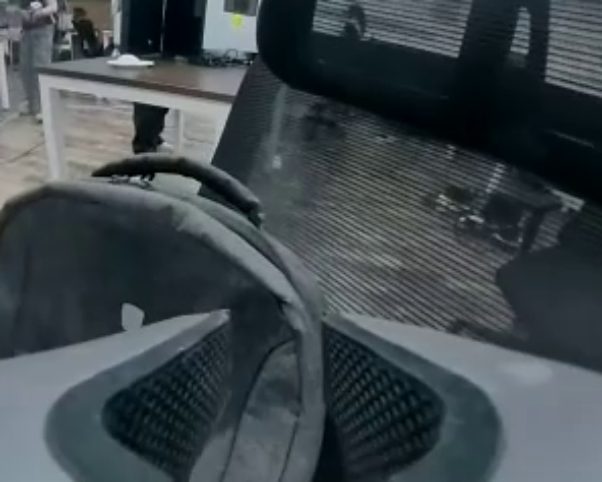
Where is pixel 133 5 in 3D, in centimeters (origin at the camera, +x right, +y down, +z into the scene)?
(-66.7, -90.9, 87.4)

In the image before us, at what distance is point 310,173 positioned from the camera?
282 mm

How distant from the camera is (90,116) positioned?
240.2 cm

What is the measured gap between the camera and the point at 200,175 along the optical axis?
0.746ft

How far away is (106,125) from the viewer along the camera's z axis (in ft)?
7.567

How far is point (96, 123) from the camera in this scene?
230.2 cm

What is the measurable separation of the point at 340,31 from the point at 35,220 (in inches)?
11.42

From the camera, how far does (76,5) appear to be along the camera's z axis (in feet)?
11.111

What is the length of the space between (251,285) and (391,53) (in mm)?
193

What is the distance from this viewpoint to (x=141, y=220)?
19.7 cm

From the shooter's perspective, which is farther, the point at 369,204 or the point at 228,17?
the point at 228,17

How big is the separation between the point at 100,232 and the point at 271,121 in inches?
8.01

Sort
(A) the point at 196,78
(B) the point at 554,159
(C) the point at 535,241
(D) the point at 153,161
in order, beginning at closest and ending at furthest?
(B) the point at 554,159
(C) the point at 535,241
(D) the point at 153,161
(A) the point at 196,78

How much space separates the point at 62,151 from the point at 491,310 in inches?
53.98

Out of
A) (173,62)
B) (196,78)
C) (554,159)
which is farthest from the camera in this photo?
(173,62)

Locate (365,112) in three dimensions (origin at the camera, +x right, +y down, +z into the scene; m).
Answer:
(0.055, -0.105, 0.240)

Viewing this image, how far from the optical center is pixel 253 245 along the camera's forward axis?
7.88 inches

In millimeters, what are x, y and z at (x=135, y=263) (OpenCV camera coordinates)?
(-118, 20, 206)

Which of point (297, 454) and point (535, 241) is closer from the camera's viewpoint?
point (535, 241)

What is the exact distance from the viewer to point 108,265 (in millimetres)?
208

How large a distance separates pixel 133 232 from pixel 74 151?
2357 millimetres

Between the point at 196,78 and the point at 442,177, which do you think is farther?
the point at 196,78

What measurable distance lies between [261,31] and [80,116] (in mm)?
3118
